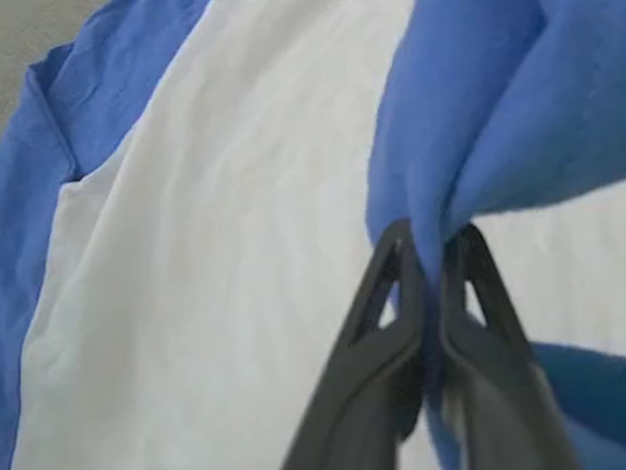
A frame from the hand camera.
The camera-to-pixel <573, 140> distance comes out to 8.7 cm.
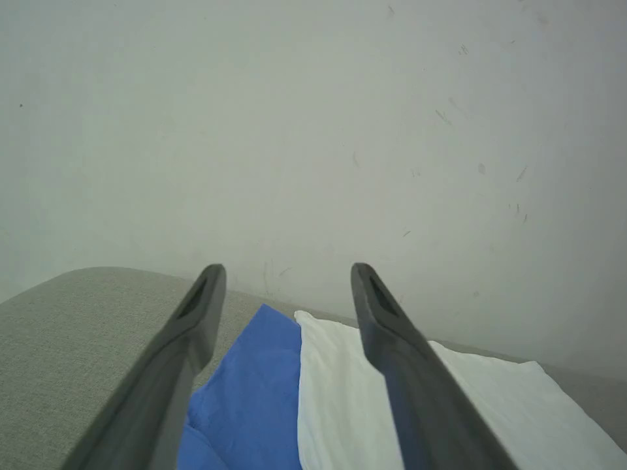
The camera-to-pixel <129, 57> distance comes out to 49.3 cm.
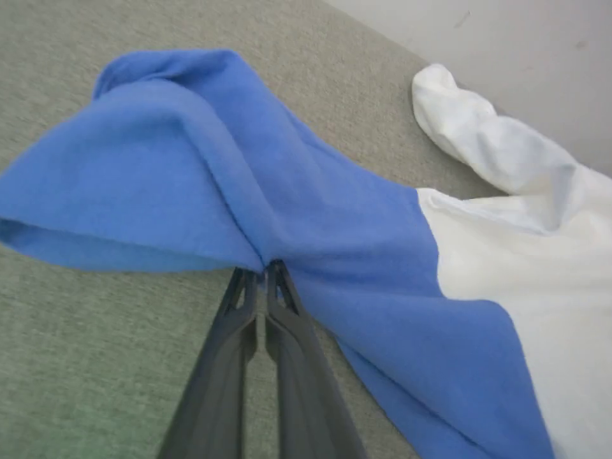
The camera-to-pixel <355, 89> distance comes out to 18.8 cm.
